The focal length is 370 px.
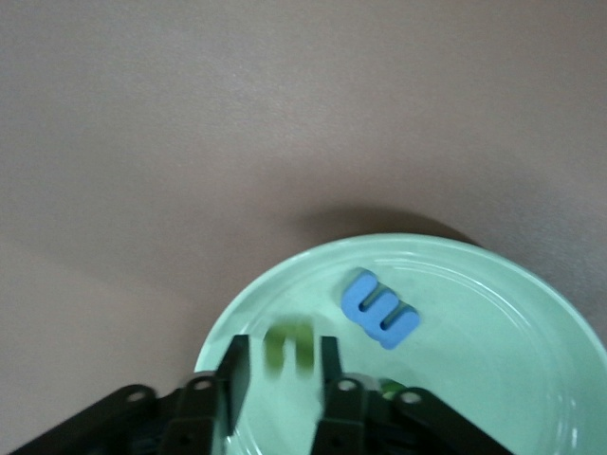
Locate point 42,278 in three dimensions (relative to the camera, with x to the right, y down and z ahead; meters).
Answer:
(-0.153, 0.027, 0.211)

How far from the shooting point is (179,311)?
0.204 meters

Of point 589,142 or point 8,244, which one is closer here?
point 589,142

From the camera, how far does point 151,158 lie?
189 millimetres

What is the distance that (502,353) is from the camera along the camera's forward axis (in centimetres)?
18.2

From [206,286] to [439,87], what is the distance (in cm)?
15.3

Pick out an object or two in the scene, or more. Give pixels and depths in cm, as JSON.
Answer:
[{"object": "blue letter", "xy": [379, 308], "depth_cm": 17.8}]

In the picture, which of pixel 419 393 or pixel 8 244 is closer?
pixel 419 393

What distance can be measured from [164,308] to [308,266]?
0.299 feet

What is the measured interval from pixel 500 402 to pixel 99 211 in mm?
234

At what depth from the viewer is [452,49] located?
16.4cm

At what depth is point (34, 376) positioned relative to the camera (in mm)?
225

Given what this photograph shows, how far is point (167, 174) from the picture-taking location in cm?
19.0

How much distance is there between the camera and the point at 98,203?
19.8cm

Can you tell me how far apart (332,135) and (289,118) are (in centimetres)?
2.2

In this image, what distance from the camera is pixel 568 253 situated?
0.175 m

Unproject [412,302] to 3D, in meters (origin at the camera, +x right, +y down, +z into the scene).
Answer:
(0.053, 0.035, 0.183)

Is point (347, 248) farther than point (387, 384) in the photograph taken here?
No
